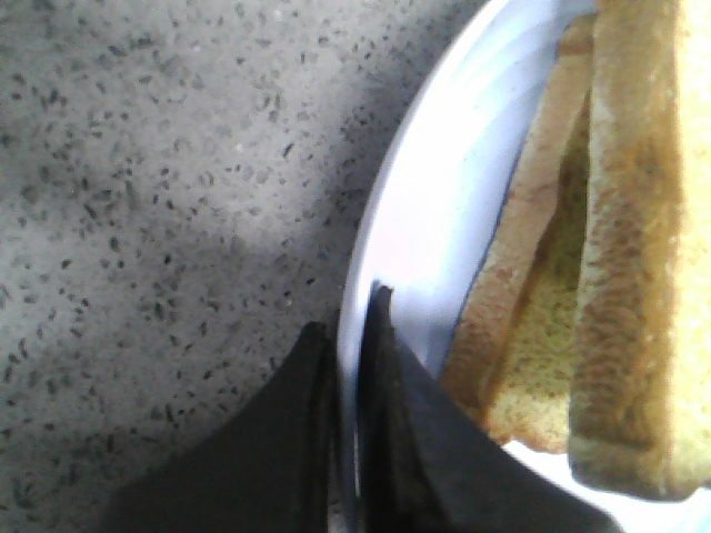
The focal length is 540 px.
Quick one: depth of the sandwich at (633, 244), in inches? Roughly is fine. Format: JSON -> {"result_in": 4}
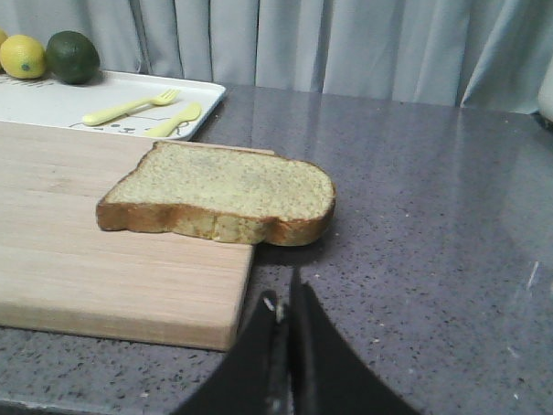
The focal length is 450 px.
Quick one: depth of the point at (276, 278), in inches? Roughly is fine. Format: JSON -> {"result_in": 11}
